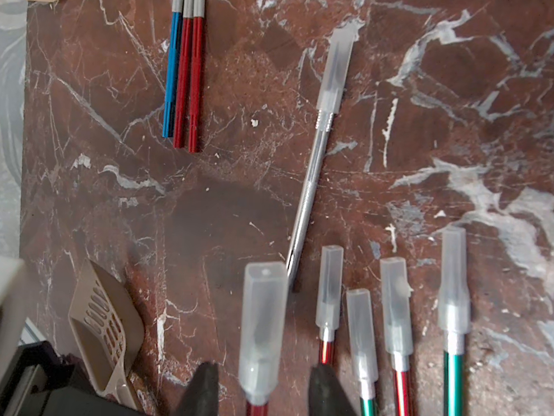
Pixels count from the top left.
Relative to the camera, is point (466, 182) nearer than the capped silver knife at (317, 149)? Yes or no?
Yes
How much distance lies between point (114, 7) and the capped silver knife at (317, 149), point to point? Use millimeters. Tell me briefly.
The Euclidean distance from point (114, 7) to the capped silver knife at (317, 149) measures 283mm.
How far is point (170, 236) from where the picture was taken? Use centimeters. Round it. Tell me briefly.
Looking through the camera, point (170, 236) is about 32cm away.
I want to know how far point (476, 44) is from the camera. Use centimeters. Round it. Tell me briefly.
Seen from the camera, point (476, 44) lies at a depth of 16cm.
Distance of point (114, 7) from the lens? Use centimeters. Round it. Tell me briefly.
From the viewpoint of this photo, point (114, 7) is 35cm away.
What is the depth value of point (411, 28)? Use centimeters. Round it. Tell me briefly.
Measured from the camera, point (411, 28) is 18cm away.
